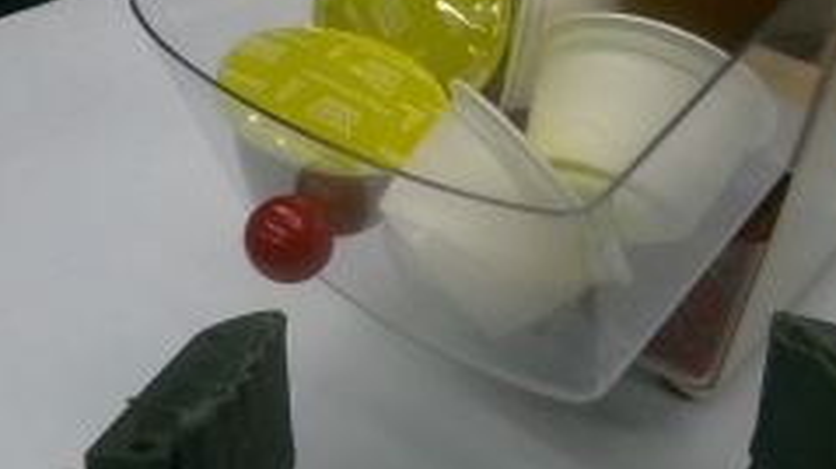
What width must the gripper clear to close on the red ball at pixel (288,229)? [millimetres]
17 mm
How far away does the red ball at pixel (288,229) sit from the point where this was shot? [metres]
0.145 m
